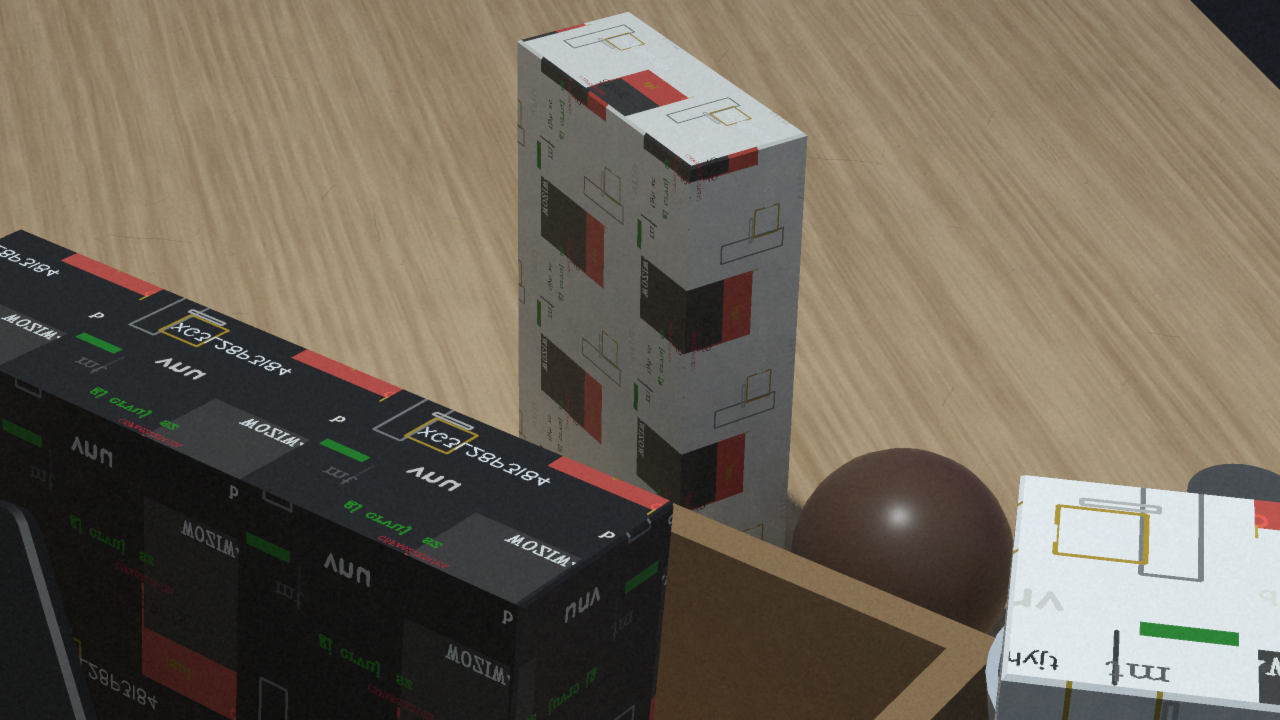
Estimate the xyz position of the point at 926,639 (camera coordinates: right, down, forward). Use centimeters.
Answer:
(7.5, 7.4, 76.4)

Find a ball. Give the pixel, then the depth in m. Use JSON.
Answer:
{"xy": [913, 533], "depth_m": 0.832}

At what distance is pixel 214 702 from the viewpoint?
0.666 m

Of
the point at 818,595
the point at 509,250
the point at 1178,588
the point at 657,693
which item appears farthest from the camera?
the point at 509,250

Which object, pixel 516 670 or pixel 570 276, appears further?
pixel 570 276

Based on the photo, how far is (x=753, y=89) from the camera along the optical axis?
1.197 m

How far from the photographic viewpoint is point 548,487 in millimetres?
641

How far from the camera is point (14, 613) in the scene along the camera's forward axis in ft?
2.128

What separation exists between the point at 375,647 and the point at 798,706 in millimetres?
205

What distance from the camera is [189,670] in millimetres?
667

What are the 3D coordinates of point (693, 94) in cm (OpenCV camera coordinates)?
(1.5, -7.6, 83.5)

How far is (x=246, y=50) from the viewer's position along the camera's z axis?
47.99 inches

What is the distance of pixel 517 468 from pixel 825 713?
184mm

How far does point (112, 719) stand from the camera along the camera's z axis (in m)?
0.691

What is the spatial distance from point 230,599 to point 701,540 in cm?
18.5

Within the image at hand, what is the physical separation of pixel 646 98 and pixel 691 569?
13.7 centimetres

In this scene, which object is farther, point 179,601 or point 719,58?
point 719,58

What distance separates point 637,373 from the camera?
0.857 metres
